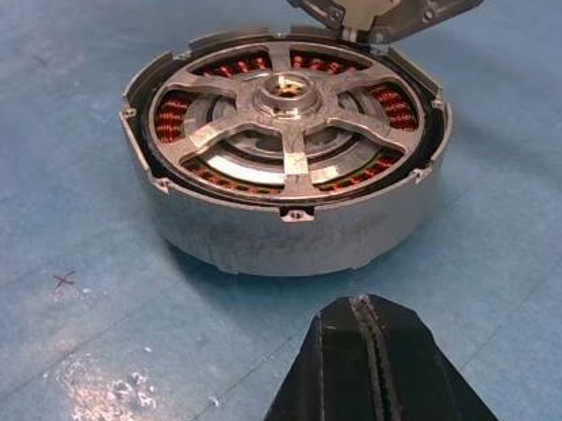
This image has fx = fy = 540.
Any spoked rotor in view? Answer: yes
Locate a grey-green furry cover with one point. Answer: can't see any grey-green furry cover
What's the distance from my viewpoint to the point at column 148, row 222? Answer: 175 millimeters
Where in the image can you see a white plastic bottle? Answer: not visible
